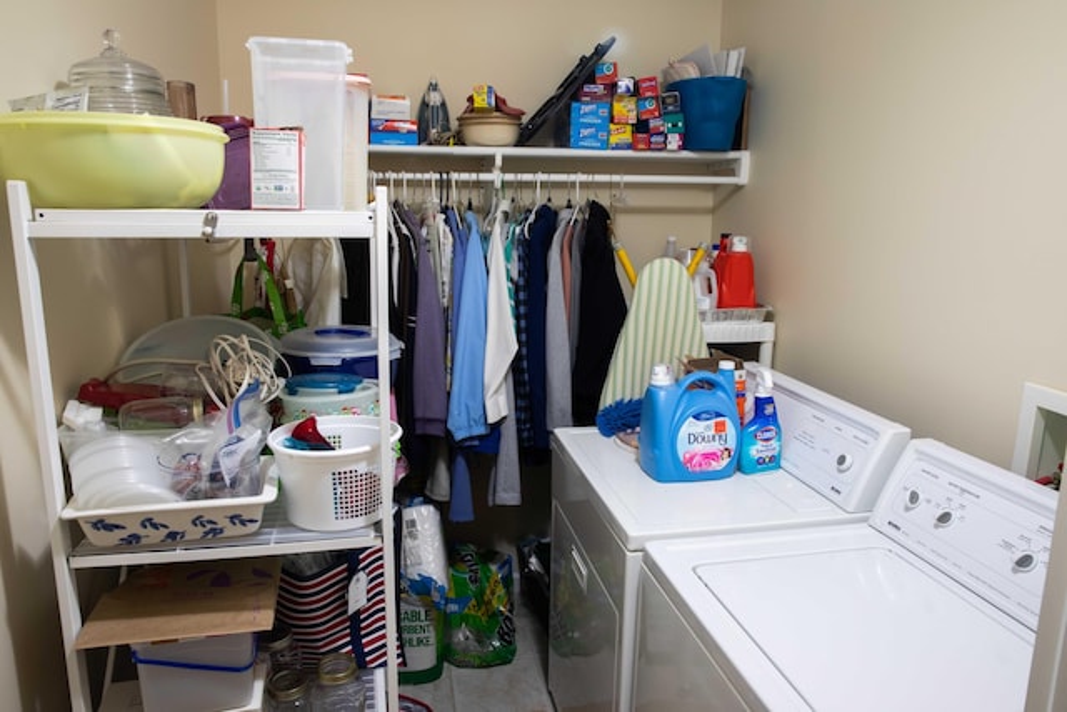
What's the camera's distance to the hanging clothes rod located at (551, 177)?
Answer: That's 315cm.
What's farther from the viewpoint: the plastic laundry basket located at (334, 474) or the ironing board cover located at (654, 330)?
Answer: Probably the ironing board cover.
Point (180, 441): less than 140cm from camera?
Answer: no
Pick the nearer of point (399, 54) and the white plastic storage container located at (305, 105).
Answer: It looks like the white plastic storage container located at (305, 105) is nearer.
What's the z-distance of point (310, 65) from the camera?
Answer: About 193cm.
